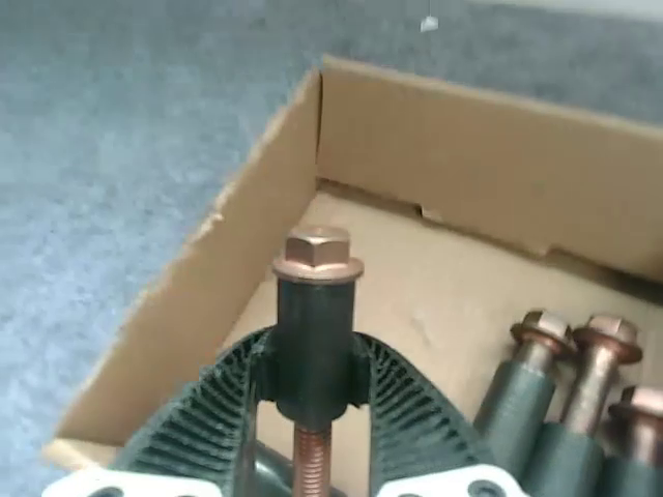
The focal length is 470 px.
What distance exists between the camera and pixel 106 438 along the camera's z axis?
0.409 ft

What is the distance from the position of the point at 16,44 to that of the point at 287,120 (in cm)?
25.3

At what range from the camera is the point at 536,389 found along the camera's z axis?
140 millimetres

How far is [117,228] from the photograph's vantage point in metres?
0.212

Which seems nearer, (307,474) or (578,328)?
(307,474)

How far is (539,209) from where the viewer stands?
0.547 feet

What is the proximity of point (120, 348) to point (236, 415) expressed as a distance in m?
0.051

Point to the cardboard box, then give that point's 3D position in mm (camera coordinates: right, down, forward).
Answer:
(436,134), at (33, -41, 166)

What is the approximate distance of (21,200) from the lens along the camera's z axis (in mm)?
228

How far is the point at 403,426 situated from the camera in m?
0.088

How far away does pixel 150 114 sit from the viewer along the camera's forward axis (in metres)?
0.252

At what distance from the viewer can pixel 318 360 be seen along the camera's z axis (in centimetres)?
10.4

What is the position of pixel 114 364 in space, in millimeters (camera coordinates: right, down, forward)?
(-60, 30, 123)

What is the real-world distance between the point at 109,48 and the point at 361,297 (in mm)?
236

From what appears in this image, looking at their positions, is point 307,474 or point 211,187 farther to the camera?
point 211,187

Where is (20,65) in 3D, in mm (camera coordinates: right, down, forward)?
(-201, -114, 290)

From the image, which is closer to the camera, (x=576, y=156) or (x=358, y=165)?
(x=576, y=156)

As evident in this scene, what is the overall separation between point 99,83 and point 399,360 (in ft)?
0.840
